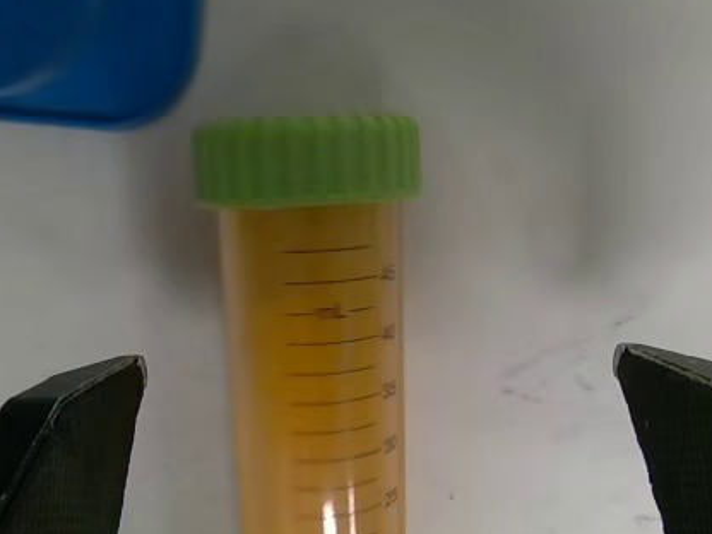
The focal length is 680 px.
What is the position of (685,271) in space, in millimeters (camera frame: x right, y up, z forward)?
(59, -1, 124)

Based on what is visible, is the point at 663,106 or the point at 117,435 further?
the point at 663,106

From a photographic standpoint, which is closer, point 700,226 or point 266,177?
point 266,177

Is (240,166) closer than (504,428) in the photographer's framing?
Yes

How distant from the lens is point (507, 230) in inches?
4.76

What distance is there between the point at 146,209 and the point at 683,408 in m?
0.090

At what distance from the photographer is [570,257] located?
0.122 m

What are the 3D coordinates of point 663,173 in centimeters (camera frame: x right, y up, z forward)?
(5.3, 1.6, 12.1)

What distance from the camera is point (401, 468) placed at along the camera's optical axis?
0.116 meters

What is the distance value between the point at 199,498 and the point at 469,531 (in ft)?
0.174

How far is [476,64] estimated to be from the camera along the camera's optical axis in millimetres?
115

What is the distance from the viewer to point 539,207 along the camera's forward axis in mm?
120

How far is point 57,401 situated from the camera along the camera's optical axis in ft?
0.236

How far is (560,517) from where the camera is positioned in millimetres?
130

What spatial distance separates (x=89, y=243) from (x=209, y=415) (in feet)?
0.128

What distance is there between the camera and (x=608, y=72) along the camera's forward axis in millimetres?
116

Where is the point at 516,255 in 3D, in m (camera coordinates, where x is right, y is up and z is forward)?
(0.028, 0.002, 0.122)

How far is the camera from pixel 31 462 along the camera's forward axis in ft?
0.209

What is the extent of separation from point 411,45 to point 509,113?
0.020 metres

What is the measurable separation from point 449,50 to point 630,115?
3.3cm

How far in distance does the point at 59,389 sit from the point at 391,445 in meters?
0.056
